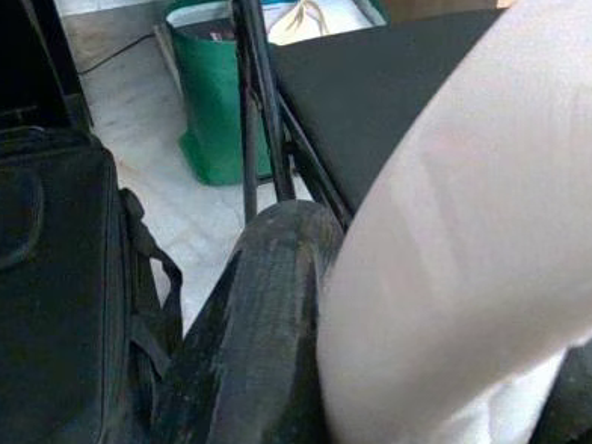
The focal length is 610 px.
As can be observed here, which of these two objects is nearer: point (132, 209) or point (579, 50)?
point (579, 50)

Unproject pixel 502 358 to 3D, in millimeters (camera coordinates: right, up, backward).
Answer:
(22, -15, -64)

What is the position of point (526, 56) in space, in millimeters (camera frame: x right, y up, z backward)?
(25, 18, -64)

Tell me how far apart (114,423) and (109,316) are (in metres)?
0.117

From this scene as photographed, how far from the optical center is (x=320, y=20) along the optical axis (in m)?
1.014

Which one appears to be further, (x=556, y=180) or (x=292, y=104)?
(x=292, y=104)

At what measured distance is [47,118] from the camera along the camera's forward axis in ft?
3.027

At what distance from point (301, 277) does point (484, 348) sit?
2.2 centimetres

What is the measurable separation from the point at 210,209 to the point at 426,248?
3.336ft

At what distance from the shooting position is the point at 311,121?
603 mm

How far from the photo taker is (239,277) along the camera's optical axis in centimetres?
7.4

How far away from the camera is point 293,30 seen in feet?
3.276

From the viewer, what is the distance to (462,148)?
6.8 centimetres

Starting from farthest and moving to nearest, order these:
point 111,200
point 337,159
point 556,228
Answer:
point 111,200, point 337,159, point 556,228

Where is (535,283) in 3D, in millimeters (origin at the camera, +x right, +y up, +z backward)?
(24, -6, -60)

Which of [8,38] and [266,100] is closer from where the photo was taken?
[266,100]

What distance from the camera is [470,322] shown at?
64 millimetres

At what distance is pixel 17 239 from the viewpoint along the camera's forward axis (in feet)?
2.441

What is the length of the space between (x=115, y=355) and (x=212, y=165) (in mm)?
511

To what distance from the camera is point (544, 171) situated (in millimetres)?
59

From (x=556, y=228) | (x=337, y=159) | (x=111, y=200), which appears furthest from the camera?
(x=111, y=200)
